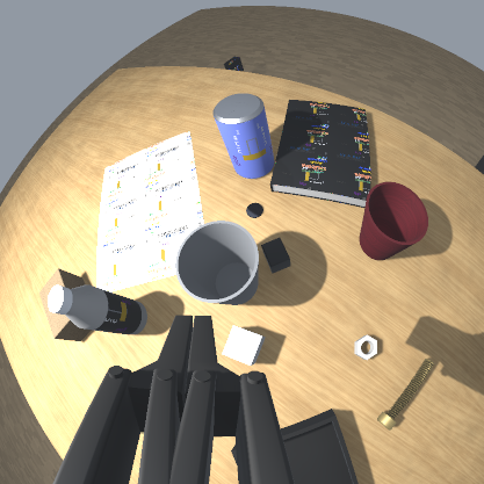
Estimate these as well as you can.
From the hand camera, give the nut at (370,352)'s vertical offset from the gripper centerline. (in centimetres) -> 10.0cm down
Am I, at my fingertips, closer than 10cm to the tray at (323,476)? Reply YES or NO. -> NO
Does the nut at (370,352) lie on the left-hand or right-hand side of the gripper? -> Right
Can you tell how far the cup at (218,264) is from the camera? (in centimetres) -> 32.2cm
How far should the end effector advance along its axis to be level with the nut at (370,352)? (in centimetres) -> 10.2cm
Which of the coin at (254,210) and the bottle at (98,309) sits nearer to my fingertips? -> The bottle
If the gripper moves 10cm in the direction it points, is it still short of the block at (276,254), or not? Reply YES or NO. -> YES
